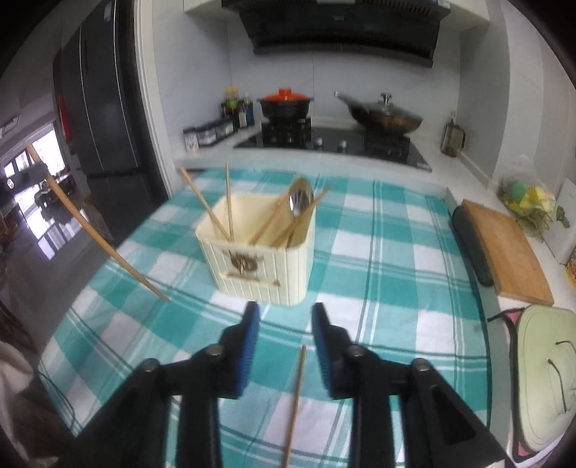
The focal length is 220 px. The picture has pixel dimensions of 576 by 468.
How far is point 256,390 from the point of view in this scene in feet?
0.809

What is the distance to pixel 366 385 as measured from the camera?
0.199 feet

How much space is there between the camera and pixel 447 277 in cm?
35.4

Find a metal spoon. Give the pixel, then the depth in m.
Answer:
(298, 199), 0.331 m

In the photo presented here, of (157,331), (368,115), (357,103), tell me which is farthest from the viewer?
(368,115)

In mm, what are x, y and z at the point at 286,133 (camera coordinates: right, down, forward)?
(11, -480, 831)

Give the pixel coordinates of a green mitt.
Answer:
[543,370]

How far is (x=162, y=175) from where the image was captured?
2.539ft

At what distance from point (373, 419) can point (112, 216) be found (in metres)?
1.672

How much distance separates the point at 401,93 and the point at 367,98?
18.6 cm

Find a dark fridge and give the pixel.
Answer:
(101, 107)

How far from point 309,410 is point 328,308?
16.2 cm

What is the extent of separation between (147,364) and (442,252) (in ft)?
1.744

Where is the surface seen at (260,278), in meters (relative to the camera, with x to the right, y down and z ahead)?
(-0.033, 0.040, 0.306)

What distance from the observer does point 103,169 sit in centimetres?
89.7

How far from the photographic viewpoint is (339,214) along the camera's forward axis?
0.519 metres

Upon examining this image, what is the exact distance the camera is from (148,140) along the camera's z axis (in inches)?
26.38

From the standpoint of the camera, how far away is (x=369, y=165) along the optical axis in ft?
2.004

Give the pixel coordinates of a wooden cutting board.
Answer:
[503,248]

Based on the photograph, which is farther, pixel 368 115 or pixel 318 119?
pixel 318 119

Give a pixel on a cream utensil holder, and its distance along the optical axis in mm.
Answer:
(257, 252), 270 mm

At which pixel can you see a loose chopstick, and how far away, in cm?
[296, 400], 23.4 cm

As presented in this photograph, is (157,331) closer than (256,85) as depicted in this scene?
Yes
